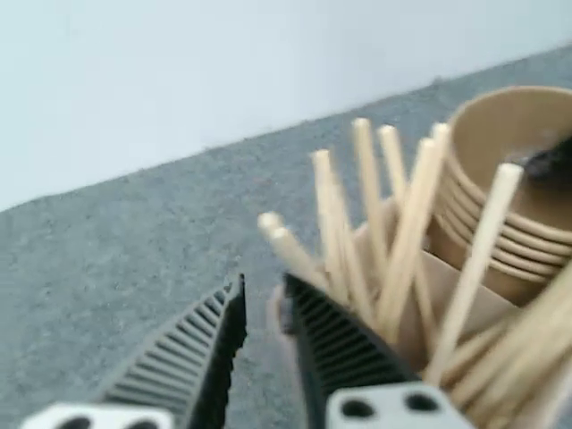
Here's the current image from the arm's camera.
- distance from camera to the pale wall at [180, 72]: 401 mm
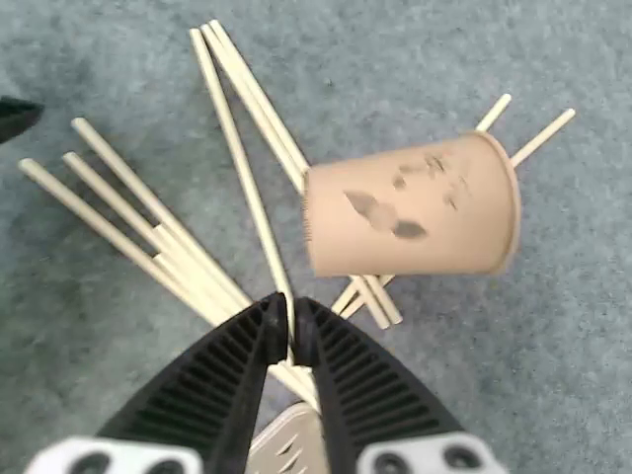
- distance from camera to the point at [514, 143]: 293 mm
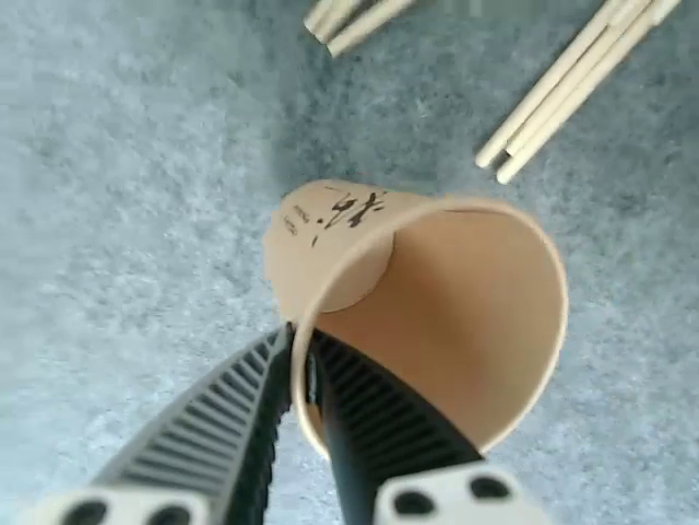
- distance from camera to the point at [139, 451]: 88 mm
